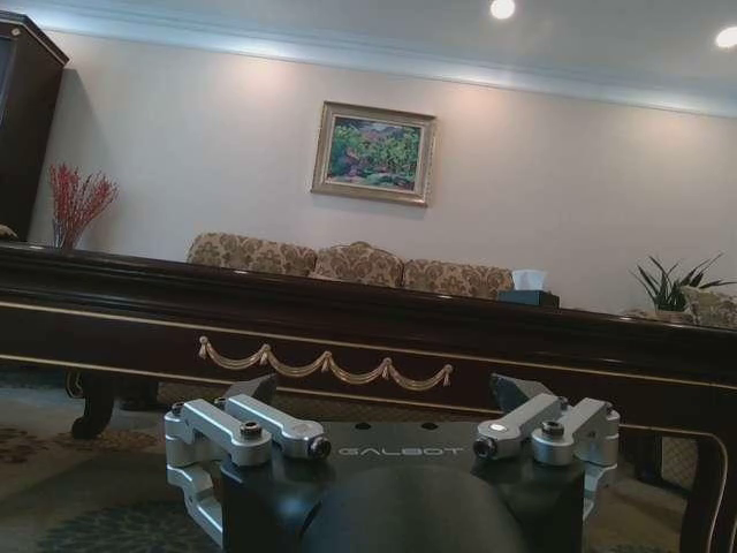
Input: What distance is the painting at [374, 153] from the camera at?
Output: 122.0 in
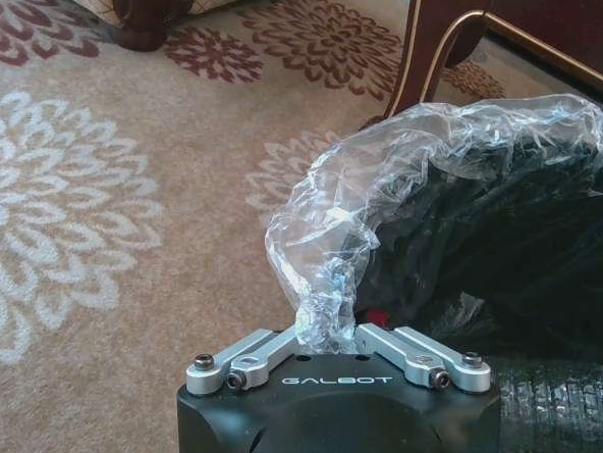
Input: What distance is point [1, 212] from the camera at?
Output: 19.2 in
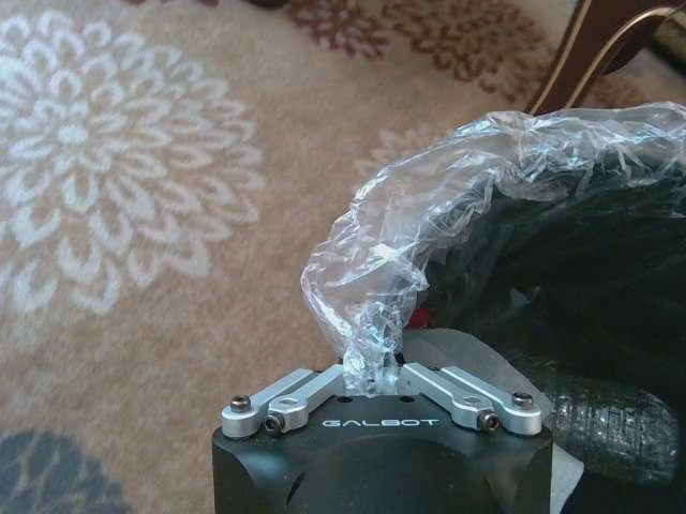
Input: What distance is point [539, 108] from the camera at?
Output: 26.5 in
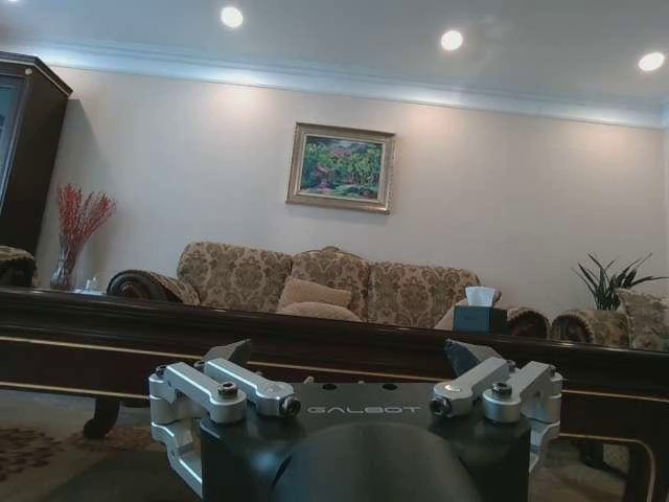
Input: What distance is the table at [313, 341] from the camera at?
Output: 34.0 in
